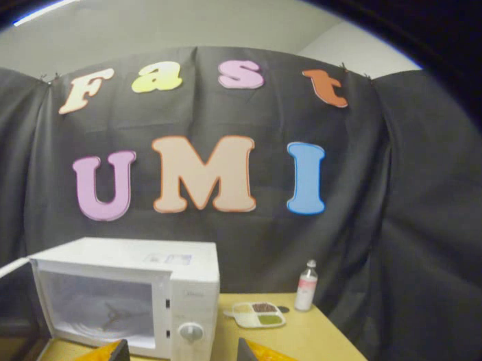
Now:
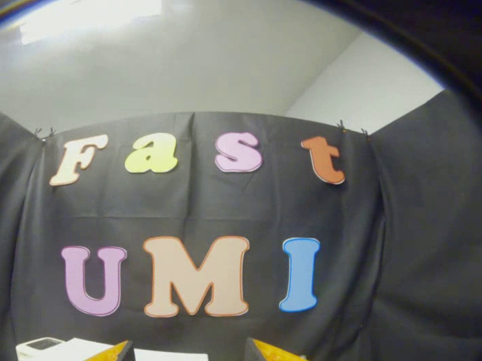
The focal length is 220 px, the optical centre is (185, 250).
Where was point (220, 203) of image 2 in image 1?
[224, 110]
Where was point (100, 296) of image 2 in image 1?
[110, 200]
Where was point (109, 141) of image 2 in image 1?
[115, 72]
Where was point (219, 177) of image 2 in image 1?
[222, 91]
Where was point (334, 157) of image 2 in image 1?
[336, 86]
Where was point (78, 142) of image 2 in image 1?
[85, 78]
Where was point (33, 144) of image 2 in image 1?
[40, 86]
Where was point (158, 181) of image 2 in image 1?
[164, 97]
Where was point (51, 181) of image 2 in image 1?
[60, 111]
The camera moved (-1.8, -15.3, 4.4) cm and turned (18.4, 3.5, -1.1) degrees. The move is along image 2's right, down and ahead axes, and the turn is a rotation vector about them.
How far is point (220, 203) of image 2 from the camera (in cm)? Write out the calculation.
Match in image 1: (224, 110)
Lens distortion: too large to triangulate
Depth ≈ 79.5 cm
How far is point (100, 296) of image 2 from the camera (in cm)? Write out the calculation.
Match in image 1: (110, 200)
Lens distortion: too large to triangulate
Depth ≈ 75.8 cm
